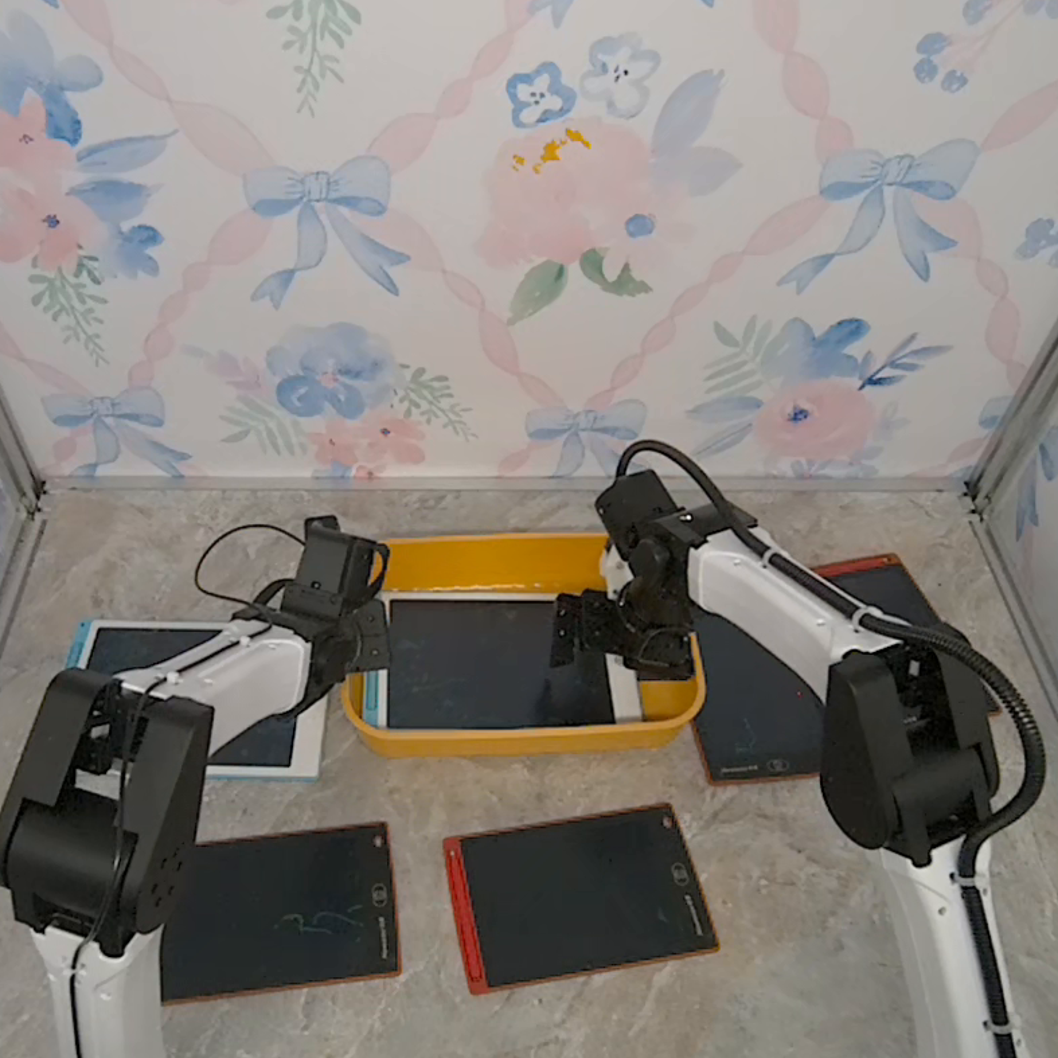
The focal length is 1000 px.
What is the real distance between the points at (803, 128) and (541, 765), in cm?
64.7
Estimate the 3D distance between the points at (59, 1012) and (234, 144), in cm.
75.3
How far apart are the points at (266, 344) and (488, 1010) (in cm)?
71.8
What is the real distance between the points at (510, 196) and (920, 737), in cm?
63.1
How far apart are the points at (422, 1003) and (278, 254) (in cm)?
73.2
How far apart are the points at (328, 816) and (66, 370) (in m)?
0.589
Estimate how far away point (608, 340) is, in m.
1.105
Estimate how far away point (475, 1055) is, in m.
0.822
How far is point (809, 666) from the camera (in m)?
0.666
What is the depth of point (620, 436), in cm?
121.4
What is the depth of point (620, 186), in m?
0.971
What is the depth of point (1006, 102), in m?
0.914
